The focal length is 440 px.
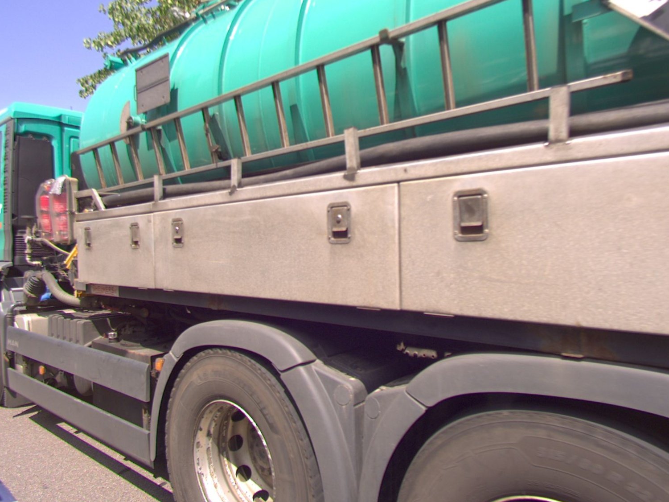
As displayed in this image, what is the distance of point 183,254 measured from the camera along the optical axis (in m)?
2.13

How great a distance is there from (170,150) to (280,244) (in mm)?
1462

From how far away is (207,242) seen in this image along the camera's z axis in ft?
6.64

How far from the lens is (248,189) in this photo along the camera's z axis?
1.68m

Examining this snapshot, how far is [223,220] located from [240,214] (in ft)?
0.24

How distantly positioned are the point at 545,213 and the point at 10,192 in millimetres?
4596

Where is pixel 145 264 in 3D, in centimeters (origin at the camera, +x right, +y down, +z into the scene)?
(-103, 7, 241)

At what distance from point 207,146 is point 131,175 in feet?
2.63

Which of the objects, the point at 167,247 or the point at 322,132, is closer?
the point at 167,247

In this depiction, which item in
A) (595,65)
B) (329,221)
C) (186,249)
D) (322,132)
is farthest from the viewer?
(322,132)

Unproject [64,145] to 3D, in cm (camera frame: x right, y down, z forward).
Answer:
(-252, -96, 409)

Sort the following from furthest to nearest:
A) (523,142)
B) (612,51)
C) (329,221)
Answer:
1. (329,221)
2. (612,51)
3. (523,142)

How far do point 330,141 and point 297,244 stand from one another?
0.42 metres

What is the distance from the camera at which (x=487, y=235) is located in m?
1.14

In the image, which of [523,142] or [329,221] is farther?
[329,221]

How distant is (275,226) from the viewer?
1.58m

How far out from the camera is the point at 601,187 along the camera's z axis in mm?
1067

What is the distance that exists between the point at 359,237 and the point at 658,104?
911 millimetres

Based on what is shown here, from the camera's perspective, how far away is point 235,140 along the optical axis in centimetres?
245

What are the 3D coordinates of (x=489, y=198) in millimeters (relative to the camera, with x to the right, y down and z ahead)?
(381, -126, 1105)

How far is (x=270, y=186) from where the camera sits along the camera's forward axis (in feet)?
6.08

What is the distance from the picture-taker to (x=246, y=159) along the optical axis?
239 centimetres
